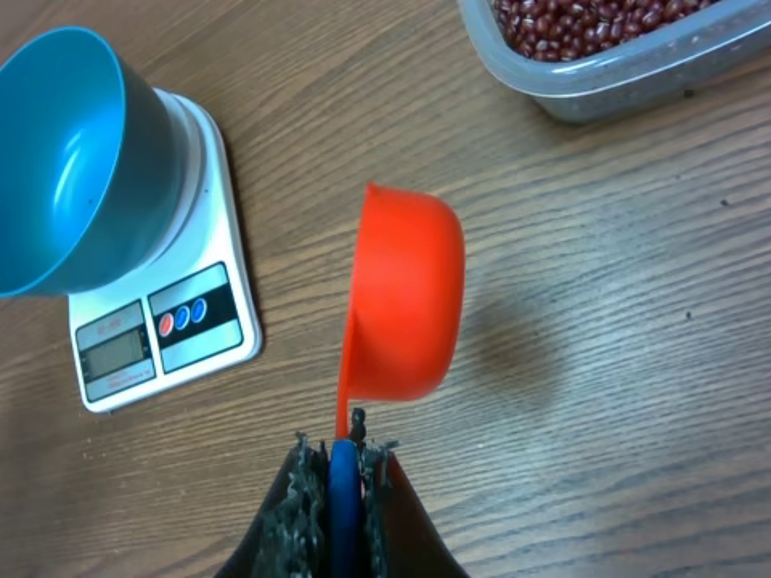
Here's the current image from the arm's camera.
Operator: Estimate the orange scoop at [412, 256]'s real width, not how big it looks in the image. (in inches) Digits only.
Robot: 1.1
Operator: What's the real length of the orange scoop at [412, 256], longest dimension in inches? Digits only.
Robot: 2.2
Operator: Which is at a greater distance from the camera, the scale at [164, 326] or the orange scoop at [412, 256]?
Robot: scale
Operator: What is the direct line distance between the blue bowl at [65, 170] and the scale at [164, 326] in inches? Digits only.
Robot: 5.7
